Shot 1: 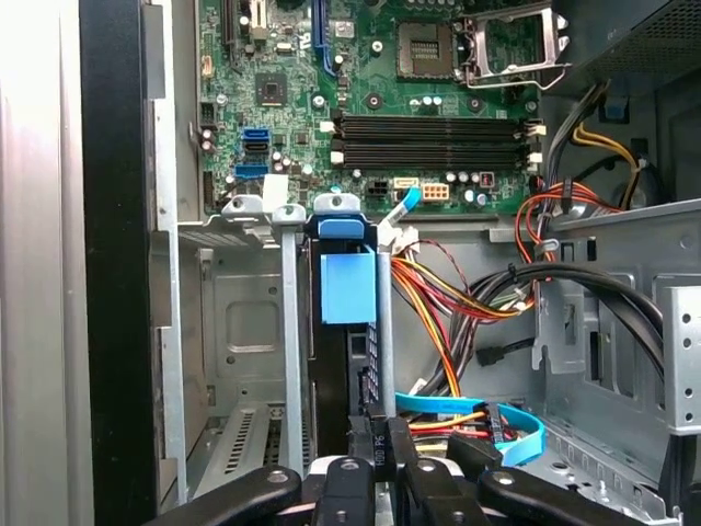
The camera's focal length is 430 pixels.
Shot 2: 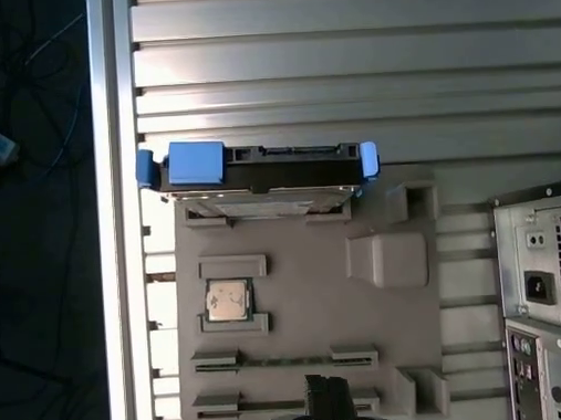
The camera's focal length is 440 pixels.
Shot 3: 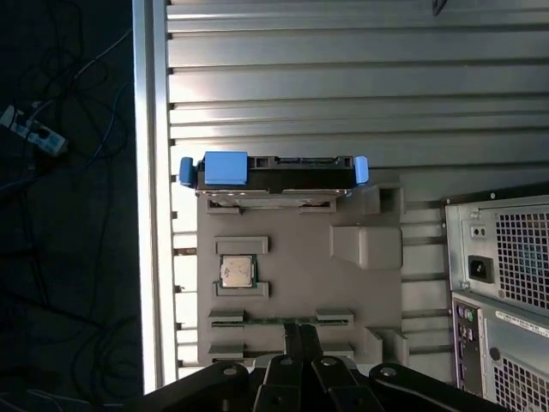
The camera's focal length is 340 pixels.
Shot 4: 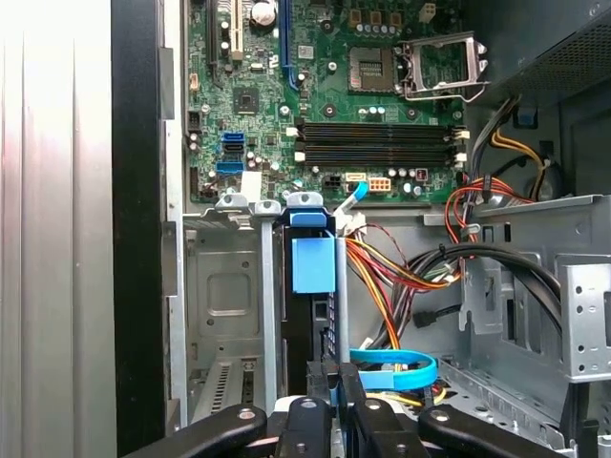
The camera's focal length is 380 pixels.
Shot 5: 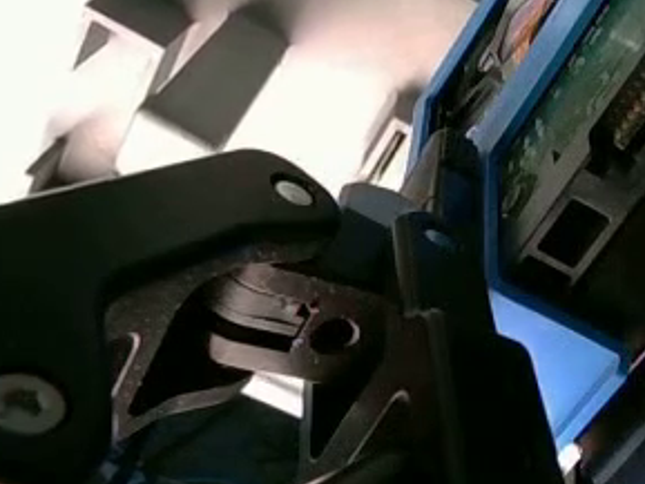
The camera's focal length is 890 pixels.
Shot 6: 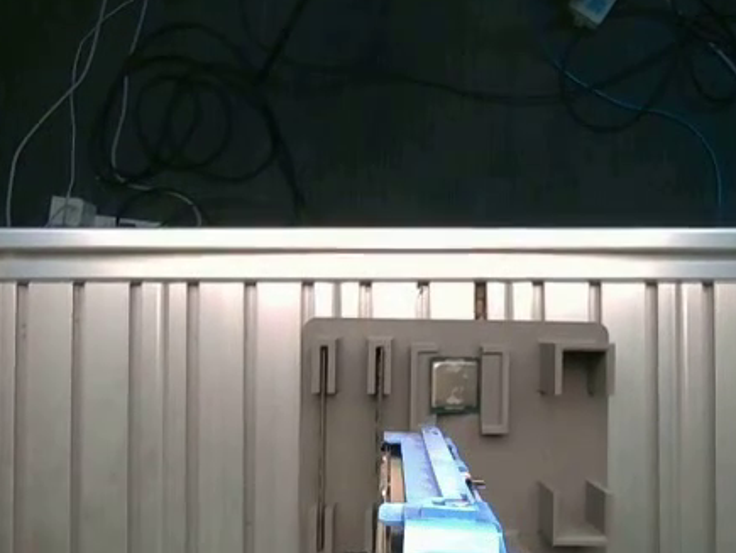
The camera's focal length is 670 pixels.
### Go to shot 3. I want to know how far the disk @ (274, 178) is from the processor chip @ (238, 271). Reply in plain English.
The processor chip @ (238, 271) lies at a distance from the disk @ (274, 178) of about 16.2 cm.

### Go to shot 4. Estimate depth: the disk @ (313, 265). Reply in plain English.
Relative to the camera, the disk @ (313, 265) sits at a depth of 17.9 cm.

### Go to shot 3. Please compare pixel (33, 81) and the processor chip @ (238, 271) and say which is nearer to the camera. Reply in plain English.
Of pixel (33, 81) and the processor chip @ (238, 271), nearest the camera position is the processor chip @ (238, 271).

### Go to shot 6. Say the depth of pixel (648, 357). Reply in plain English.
In camera coordinates, pixel (648, 357) has a depth of 45.3 cm.

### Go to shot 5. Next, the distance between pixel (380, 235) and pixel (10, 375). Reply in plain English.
The estimated distance from pixel (10, 375) to pixel (380, 235) is 6.0 cm.

